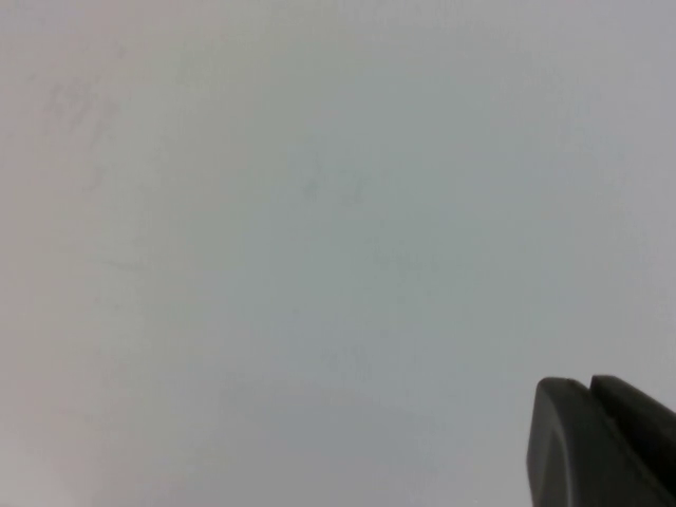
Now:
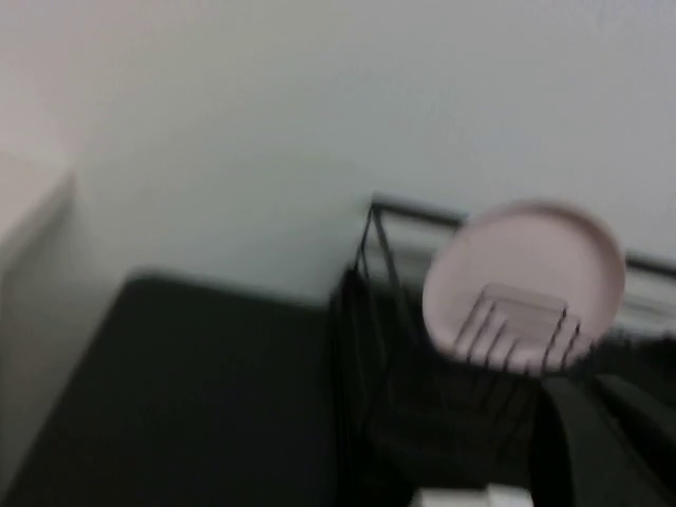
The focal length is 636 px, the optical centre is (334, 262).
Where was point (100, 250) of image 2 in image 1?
out of view
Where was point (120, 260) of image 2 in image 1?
out of view
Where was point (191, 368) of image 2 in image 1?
out of view
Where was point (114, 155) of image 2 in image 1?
out of view
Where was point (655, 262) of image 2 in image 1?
out of view
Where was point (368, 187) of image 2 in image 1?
out of view
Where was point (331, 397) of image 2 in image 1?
out of view
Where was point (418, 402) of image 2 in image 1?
out of view
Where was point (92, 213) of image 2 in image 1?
out of view
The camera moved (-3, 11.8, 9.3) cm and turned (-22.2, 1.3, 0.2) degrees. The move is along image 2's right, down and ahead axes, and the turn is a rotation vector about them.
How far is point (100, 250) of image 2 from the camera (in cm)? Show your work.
Same point in image 1: out of view, so can't triangulate
Depth by eye ≈ 72.3 cm
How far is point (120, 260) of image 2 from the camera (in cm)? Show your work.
Same point in image 1: out of view, so can't triangulate
Depth by eye ≈ 72.7 cm
